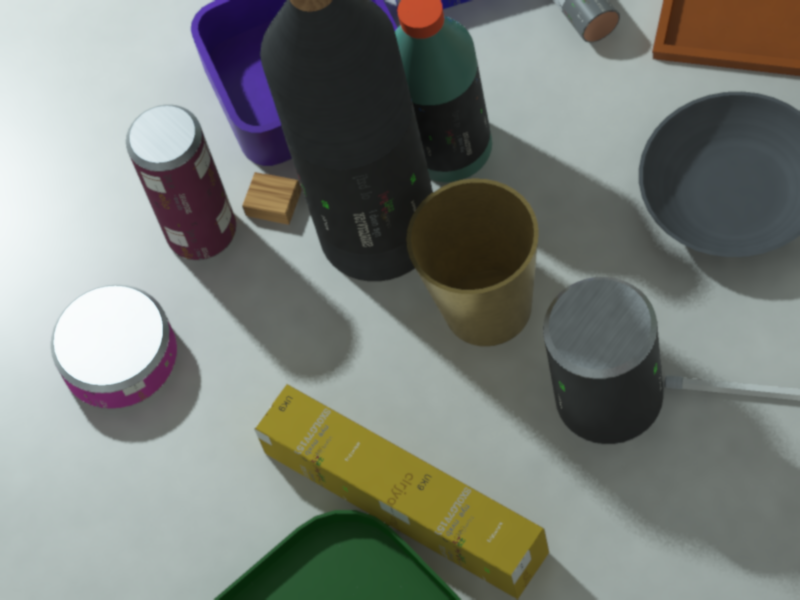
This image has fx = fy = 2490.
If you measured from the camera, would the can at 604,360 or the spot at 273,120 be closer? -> the can at 604,360
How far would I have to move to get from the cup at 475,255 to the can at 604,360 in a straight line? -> approximately 0.6 feet
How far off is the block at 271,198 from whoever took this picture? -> approximately 5.9 feet
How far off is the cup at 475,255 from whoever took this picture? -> approximately 5.7 feet
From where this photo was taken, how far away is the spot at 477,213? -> approximately 5.6 feet
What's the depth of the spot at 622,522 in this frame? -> approximately 5.5 feet
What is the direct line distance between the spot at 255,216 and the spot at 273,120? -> approximately 0.3 feet
